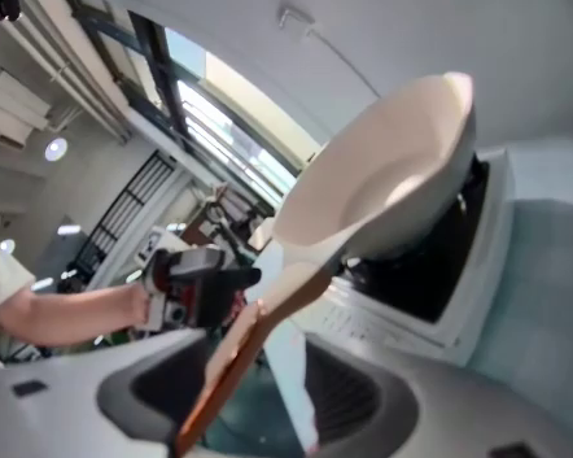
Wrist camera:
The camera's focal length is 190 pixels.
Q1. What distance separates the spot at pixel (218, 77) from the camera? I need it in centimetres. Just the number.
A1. 137.1

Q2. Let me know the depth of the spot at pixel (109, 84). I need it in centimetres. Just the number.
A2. 254.5

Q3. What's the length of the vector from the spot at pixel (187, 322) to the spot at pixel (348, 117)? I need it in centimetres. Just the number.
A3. 78.8

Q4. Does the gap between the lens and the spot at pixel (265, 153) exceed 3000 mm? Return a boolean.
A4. False

